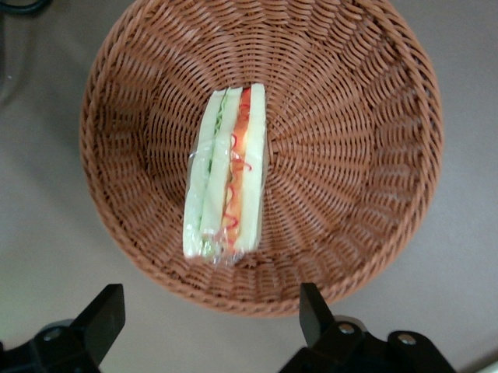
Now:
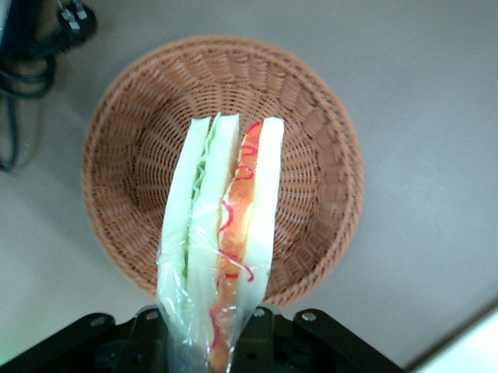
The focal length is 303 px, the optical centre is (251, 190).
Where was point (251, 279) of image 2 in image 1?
moved
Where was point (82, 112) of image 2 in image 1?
[86, 44]
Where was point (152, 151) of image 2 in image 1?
[173, 103]
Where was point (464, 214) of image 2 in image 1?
out of view
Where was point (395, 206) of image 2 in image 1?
[454, 202]
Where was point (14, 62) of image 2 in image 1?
out of view
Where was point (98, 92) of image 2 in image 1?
[110, 21]
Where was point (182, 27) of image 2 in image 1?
out of view
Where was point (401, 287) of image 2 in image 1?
[444, 296]
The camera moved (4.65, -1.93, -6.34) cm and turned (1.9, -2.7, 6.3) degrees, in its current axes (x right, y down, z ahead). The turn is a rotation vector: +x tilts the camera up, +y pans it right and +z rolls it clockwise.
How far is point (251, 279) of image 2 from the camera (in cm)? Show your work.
Same point in image 1: it moved, so can't triangulate
Depth by eye ≈ 11.6 cm
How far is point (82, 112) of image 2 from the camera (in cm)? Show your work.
Same point in image 1: (86, 44)
Lens distortion: small
Without the rotation = (86, 44) rotated by (-1.9, 2.7, -6.3) degrees = (92, 77)
Shift in y = 77 - 112 = -35 px
Pixels from centre = 77 - 190 = -113 px
Depth = (focal length × move down - pixels from centre × move ahead) / shift = (303 × (-1.93) - (-113) × (-6.34)) / (-35) = (-584.79 - 716.42) / (-35) = -1301.21 / (-35) = 37.2 cm
